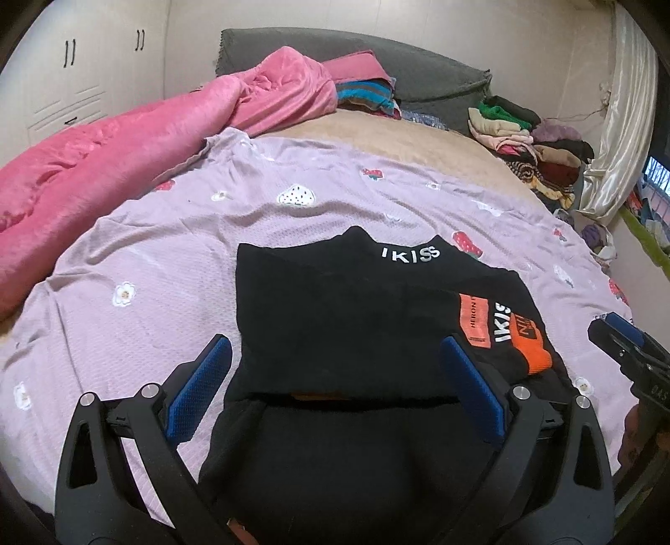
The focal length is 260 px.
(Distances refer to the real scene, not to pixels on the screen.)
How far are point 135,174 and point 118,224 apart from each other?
126 mm

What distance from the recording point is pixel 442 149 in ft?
3.334

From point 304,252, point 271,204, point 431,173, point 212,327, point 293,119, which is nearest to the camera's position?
point 212,327

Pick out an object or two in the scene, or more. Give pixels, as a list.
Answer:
- pink quilt (126, 147)

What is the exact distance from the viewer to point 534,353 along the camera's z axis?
21.9 cm

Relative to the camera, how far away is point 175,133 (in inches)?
16.85

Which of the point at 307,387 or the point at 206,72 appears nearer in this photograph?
the point at 307,387

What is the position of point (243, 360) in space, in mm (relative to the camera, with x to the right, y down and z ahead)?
(-75, 77, 194)

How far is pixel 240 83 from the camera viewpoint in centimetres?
70.9

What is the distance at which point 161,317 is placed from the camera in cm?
21.9

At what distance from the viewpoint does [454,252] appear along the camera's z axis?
1.156 feet

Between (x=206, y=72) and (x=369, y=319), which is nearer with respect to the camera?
(x=369, y=319)

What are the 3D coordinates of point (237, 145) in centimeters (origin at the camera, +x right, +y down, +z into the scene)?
(-22.1, -27.6, 51.2)

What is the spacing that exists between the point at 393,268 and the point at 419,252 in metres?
0.053

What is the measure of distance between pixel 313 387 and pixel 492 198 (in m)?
0.667

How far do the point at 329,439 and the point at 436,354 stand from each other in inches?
4.94

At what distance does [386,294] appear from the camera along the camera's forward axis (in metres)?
0.270

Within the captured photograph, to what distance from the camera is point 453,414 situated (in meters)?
0.184
